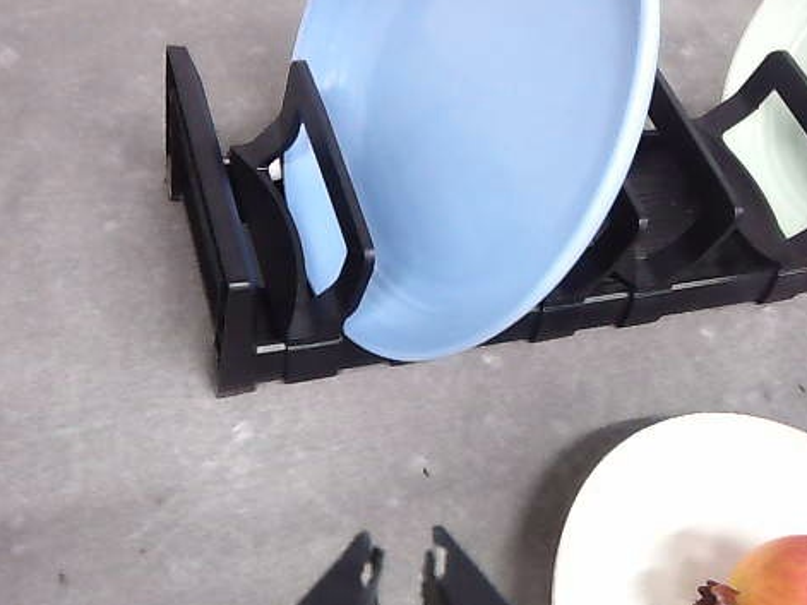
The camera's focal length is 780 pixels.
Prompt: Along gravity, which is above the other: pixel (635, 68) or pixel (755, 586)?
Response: It's pixel (635, 68).

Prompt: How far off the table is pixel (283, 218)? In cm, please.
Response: Its height is 2.8 centimeters.

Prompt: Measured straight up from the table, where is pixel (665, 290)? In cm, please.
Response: Its height is 2.4 centimeters.

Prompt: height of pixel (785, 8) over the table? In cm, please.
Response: Its height is 8.1 centimeters.

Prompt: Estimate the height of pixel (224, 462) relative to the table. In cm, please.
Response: Its height is 0.0 centimeters.

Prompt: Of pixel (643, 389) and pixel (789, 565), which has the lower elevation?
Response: Pixel (643, 389) is lower.

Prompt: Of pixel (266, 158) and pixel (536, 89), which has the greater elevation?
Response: Pixel (536, 89) is higher.

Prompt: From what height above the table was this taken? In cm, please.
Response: It's 30.5 centimeters up.

